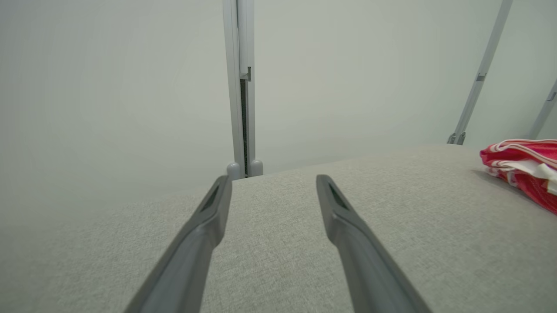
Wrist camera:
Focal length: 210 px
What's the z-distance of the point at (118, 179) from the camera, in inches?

21.0 inches.

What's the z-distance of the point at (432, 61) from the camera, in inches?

29.5 inches.

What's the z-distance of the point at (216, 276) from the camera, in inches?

6.9 inches.

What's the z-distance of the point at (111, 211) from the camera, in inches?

10.2 inches.

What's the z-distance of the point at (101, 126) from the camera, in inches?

18.6 inches.

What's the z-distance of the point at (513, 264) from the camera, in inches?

7.6 inches.

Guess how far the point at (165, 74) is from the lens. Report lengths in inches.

18.8 inches.

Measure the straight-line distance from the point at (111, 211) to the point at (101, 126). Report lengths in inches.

12.8 inches.

